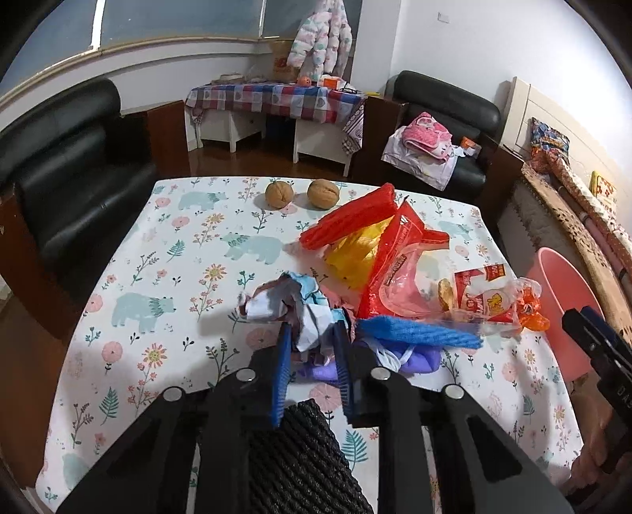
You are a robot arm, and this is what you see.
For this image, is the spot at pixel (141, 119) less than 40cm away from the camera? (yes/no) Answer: No
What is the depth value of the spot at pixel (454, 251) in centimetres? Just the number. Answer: 27.5
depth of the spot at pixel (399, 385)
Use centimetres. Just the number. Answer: 6.8
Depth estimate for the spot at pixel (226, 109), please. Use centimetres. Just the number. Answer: 133.5
